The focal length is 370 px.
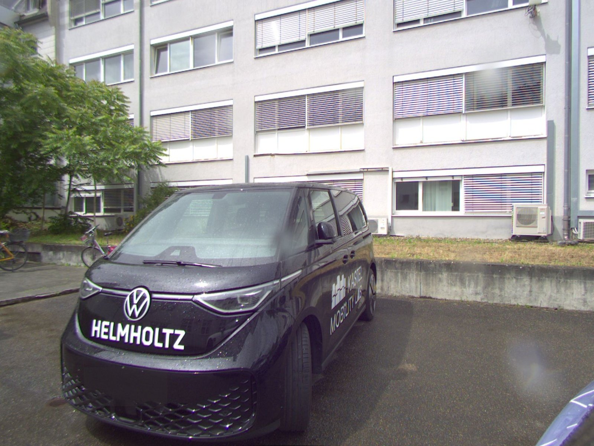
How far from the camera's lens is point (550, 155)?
1068 centimetres

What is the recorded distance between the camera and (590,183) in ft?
34.6

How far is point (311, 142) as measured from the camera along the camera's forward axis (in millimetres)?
13526

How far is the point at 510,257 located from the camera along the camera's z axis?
703 centimetres

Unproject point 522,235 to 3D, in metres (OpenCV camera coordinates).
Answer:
(6.63, 0.36, 11.03)

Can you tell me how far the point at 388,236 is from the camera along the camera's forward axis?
38.2 feet

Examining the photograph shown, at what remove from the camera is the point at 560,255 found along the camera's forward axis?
711 cm

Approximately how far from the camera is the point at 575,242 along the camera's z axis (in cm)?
962

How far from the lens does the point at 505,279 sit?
251 inches

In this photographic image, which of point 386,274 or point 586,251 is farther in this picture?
point 586,251

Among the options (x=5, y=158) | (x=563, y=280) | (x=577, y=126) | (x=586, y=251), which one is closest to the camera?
(x=563, y=280)

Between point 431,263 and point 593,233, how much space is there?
636cm

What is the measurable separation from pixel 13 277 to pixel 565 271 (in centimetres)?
1107

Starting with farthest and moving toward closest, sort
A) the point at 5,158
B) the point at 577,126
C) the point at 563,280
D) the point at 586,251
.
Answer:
1. the point at 5,158
2. the point at 577,126
3. the point at 586,251
4. the point at 563,280

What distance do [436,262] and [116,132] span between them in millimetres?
11777

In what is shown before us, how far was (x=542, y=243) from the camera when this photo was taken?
32.4ft

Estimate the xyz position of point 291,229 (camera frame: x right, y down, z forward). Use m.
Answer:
(-0.04, 0.05, 2.98)

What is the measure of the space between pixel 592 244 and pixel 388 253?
5.83 metres

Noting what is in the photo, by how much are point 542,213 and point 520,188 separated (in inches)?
39.0

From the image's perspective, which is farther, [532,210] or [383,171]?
[383,171]

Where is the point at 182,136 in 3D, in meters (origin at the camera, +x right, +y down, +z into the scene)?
(-4.89, -3.53, 15.58)

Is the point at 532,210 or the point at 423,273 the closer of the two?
the point at 423,273

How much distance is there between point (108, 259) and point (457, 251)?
6.93m
